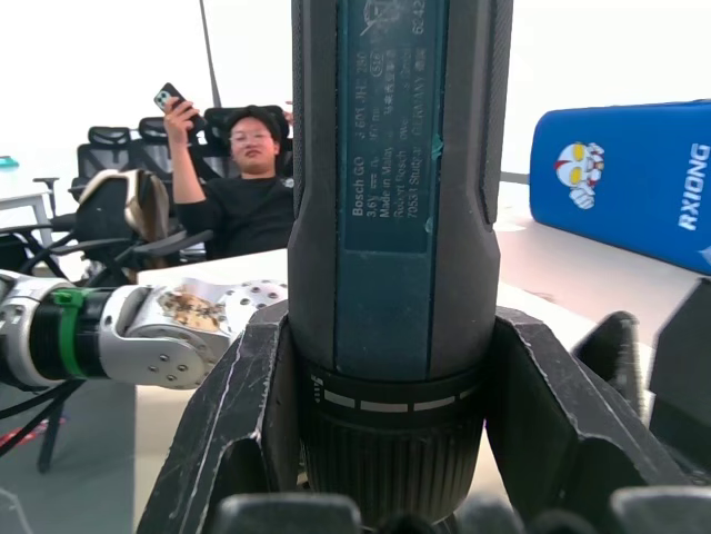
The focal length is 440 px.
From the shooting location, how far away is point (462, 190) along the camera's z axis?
0.207 feet

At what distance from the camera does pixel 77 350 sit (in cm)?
24.5

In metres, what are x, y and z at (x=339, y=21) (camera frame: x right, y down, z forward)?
(-0.003, -0.034, 0.061)

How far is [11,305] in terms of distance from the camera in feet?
0.802

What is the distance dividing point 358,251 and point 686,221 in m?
0.598

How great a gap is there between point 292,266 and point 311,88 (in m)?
0.028

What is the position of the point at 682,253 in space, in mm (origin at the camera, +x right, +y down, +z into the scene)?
(389, -11, 521)

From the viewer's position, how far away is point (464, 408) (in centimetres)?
7.4

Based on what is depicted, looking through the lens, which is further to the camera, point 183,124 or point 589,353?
point 183,124

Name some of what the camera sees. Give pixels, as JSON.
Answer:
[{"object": "seated person", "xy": [250, 178]}]

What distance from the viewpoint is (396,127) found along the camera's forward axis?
0.062 m

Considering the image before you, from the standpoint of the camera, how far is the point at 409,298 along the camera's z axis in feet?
0.214

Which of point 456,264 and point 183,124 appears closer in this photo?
point 456,264

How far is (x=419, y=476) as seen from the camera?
0.248 feet

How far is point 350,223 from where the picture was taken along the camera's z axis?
6.5cm

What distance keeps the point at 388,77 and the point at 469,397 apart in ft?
0.173

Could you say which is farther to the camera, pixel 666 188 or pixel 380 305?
pixel 666 188

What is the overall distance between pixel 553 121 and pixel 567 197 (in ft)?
0.416
